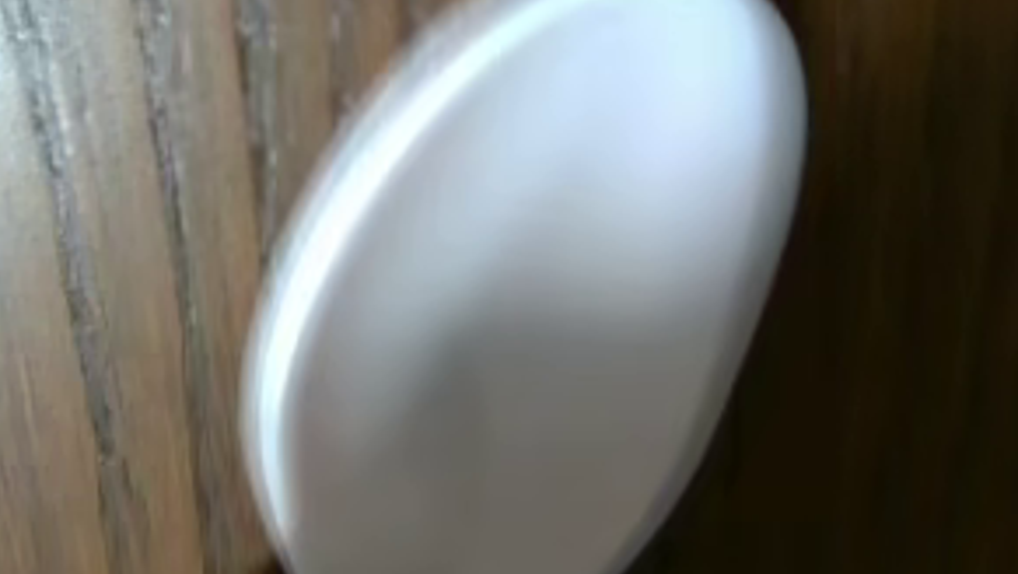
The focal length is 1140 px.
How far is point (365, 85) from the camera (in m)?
0.080
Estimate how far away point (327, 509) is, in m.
0.081
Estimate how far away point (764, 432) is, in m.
0.089
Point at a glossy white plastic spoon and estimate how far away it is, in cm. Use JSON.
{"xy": [540, 222], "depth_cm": 7.5}
